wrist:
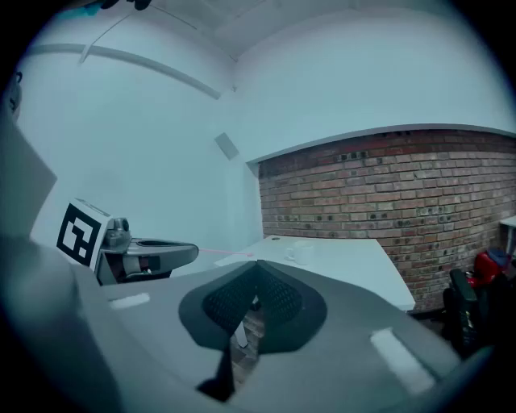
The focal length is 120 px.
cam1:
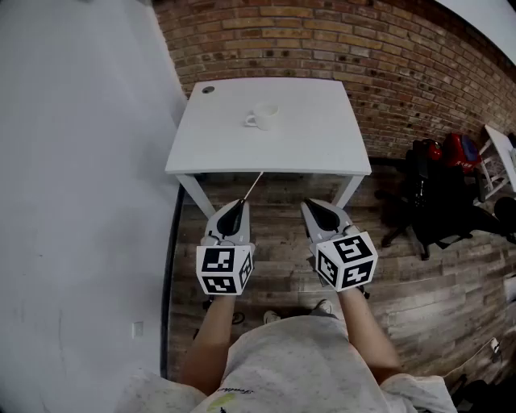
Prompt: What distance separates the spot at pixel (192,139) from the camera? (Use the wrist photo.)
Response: The camera is 0.809 m from the spot at pixel (192,139).

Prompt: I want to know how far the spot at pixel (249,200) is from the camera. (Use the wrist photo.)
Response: Approximately 1.045 m.

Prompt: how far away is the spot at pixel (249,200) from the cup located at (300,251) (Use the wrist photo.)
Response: Around 0.646 m.

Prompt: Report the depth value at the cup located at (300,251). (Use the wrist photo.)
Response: The depth is 0.509 m.

